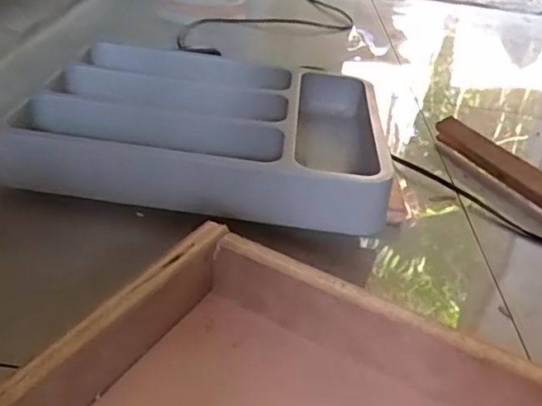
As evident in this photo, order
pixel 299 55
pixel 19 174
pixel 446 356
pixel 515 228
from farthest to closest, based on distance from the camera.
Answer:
pixel 299 55 → pixel 515 228 → pixel 19 174 → pixel 446 356

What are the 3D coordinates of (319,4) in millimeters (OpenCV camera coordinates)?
(116, -477, 1409)

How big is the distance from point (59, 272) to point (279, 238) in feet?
0.749

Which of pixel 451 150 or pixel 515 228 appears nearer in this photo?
pixel 515 228

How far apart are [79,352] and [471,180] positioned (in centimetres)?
50.8

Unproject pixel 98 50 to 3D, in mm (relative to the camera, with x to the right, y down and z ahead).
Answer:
(-214, -189, 728)

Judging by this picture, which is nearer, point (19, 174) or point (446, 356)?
point (446, 356)

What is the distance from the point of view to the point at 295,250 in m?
0.526

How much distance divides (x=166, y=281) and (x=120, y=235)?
196 mm

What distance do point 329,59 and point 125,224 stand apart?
85.3 cm

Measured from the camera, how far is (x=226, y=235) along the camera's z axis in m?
0.420

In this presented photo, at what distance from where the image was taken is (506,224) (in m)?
0.598

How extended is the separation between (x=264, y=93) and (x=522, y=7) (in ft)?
4.025

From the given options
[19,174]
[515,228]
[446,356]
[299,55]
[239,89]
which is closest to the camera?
[446,356]

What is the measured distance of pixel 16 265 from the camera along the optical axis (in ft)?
1.877

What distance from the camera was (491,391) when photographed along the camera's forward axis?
35.2 centimetres

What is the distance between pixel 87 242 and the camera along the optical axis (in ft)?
1.838

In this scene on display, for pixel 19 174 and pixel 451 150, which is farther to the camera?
pixel 451 150

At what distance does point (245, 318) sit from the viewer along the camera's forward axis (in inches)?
16.40

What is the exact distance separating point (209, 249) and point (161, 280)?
0.163 feet

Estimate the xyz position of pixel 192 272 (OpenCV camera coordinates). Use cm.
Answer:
(-5.3, 4.8, 39.9)

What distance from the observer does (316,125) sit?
2.360ft

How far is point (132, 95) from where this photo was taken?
661mm
